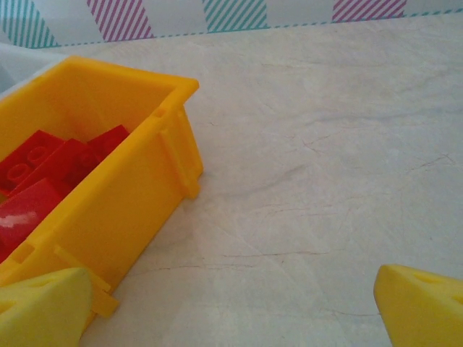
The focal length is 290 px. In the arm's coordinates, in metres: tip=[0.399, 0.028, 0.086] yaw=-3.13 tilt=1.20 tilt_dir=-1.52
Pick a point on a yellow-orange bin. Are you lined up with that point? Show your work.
Yellow-orange bin: at (100, 228)
Spot straight below the gripper: (250, 336)
Error right in the picture ≈ -0.067 m
Error up in the picture ≈ 0.038 m
Picture right, in the arm's axes = (cos(yaw), sin(yaw)) = (cos(-3.13), sin(-3.13)) = (-1.000, -0.012)
Picture up, in the arm's axes = (-sin(yaw), cos(yaw)) = (0.012, -1.000)
Move = error right × picture right + error up × picture up = -0.067 × (-1.000, -0.012) + 0.038 × (0.012, -1.000) = (0.067, -0.037) m
Target = tip + move = (0.399, 0.028) + (0.067, -0.037) = (0.466, -0.009) m
Distance to move = √(0.067² + (-0.037)²) = 0.077 m
Lined up (within 0.02 m)? 0.077 ≥ 0.02, so no
